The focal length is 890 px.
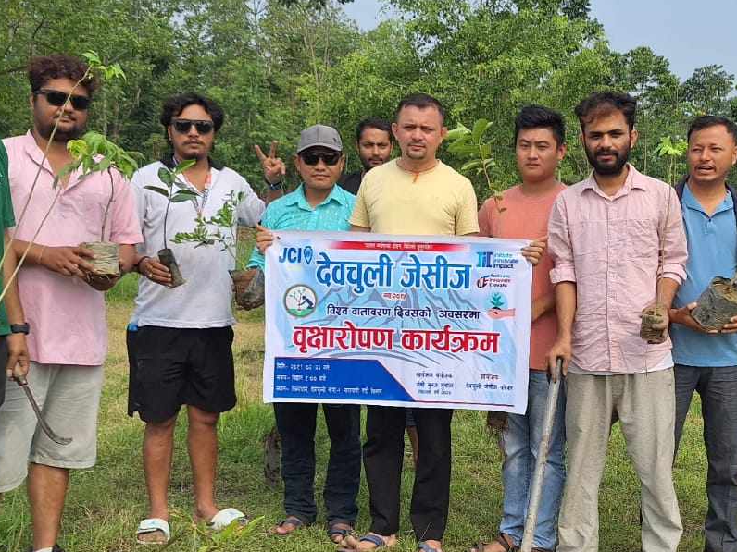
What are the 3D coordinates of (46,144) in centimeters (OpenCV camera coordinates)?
(-140, -58, 411)

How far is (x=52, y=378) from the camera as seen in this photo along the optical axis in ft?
13.6

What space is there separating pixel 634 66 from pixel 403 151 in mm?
30898

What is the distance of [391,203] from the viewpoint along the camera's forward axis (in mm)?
4365

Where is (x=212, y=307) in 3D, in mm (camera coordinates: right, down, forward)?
(-759, 155, 4543)

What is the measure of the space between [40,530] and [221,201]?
174cm

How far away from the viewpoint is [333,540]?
449cm

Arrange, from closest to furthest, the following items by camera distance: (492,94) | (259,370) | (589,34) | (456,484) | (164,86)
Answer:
(456,484) → (259,370) → (492,94) → (589,34) → (164,86)

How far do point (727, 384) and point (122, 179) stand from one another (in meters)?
2.97

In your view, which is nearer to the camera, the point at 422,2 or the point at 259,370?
the point at 259,370

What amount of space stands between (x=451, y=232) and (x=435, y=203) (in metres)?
0.16

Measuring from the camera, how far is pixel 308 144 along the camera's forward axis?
466cm

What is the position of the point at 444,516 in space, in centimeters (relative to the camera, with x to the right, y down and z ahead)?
(39, 119, 440)

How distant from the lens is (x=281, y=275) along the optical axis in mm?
4407

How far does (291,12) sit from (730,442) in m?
38.2

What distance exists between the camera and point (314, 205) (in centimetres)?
476

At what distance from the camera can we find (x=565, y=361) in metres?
3.93

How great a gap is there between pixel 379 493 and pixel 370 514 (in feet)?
1.49

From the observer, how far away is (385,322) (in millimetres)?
4313

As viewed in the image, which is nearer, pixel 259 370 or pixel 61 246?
pixel 61 246

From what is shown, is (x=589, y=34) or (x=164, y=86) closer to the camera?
(x=589, y=34)

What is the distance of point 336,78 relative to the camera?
17564mm

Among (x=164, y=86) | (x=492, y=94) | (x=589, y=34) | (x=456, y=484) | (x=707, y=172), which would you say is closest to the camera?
(x=707, y=172)
